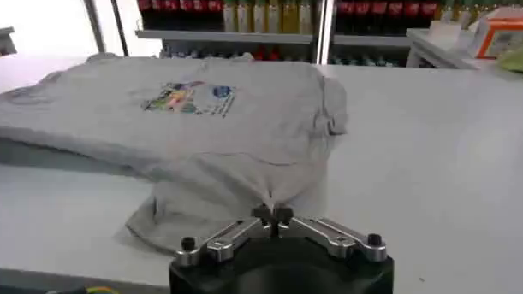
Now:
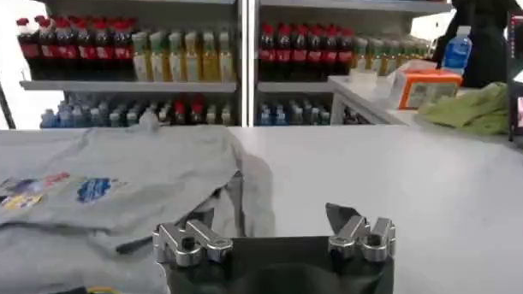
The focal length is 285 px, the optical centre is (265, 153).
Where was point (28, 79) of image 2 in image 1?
[141, 29]
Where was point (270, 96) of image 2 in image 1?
[345, 49]
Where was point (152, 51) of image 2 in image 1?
[239, 3]
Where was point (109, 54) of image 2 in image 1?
[204, 6]
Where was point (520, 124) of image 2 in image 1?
out of view
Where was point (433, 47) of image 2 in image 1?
out of view
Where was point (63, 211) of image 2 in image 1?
[207, 101]
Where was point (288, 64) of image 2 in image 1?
[366, 16]
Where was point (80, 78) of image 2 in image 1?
[179, 28]
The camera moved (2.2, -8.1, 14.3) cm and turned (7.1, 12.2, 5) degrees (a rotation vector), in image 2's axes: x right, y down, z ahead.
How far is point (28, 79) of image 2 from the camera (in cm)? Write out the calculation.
Match in image 1: (141, 29)
Lens distortion: small
Corrected for the turn = (141, 29) rotated by (-7.1, -12.2, -5) degrees = (58, 71)
Disparity in x = 58 − 28 = 30 px
Pixels from centre = 58 − 265 = -207 px
Depth = (focal length × move right − pixels from centre × move ahead) / disparity = (285 × 2.2 − (-207) × 14.3) / 30 = (627 − (-2960.1)) / 30 = 3587.1 / 30 = 119.6 cm
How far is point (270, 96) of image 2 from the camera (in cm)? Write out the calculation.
Match in image 1: (345, 49)
Lens distortion: small
Corrected for the turn = (345, 49) rotated by (-7.1, -12.2, -5) degrees = (273, 87)
Disparity in y = 87 − 96 = -9 px, too small to triangulate
Estimated depth ≈ 151.3 cm
